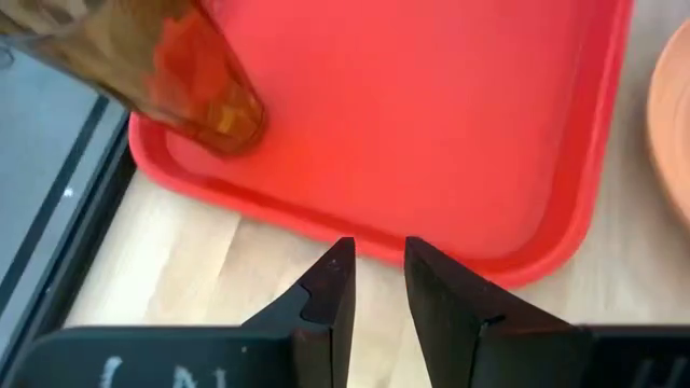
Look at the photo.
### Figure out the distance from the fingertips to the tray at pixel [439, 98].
19.4 cm.

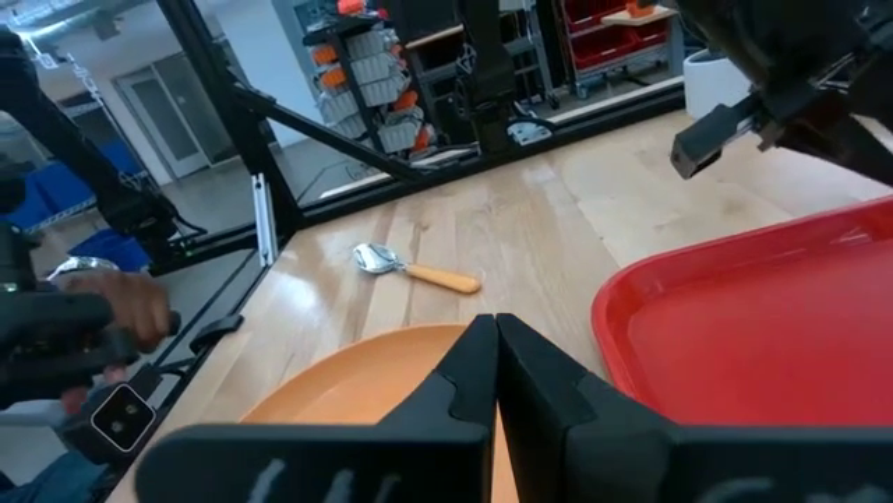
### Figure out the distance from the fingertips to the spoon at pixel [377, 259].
40.7 cm.

